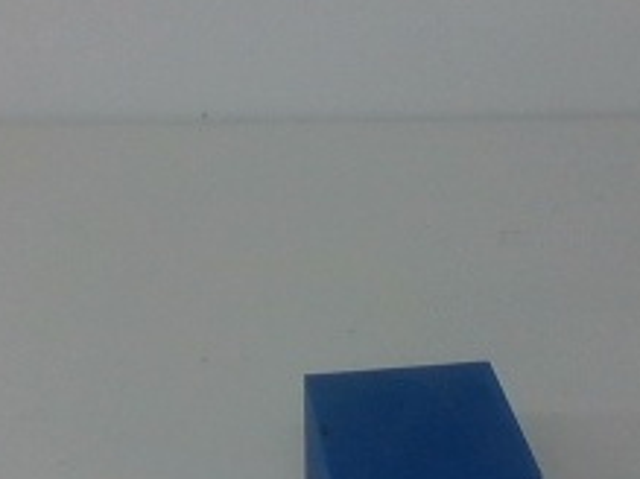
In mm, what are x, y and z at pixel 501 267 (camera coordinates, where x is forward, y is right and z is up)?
(517, 70, -11)

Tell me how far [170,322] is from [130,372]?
35 mm

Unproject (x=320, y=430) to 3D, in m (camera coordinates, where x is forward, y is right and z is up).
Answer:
(0.325, 0.000, -0.047)

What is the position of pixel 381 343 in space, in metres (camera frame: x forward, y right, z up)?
(0.467, 0.022, -0.037)

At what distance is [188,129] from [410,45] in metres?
0.113

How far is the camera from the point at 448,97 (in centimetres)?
64.4

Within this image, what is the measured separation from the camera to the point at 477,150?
620mm

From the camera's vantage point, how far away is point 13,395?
1.434 feet

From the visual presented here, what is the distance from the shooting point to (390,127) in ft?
2.123

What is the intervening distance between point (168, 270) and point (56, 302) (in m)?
0.047

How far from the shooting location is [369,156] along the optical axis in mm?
615

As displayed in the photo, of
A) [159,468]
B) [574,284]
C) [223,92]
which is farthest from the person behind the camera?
[223,92]

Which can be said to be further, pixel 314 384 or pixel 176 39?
pixel 176 39

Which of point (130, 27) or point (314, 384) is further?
point (130, 27)

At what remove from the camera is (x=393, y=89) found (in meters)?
0.641

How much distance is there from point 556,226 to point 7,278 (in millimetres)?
222

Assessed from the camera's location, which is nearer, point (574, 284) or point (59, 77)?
point (574, 284)

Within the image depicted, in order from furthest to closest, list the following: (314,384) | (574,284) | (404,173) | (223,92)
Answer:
(223,92) > (404,173) > (574,284) > (314,384)

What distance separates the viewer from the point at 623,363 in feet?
1.486

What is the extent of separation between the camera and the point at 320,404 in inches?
13.19

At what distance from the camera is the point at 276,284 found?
19.86 inches

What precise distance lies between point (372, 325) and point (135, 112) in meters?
0.220

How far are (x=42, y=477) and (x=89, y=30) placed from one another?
11.25 inches
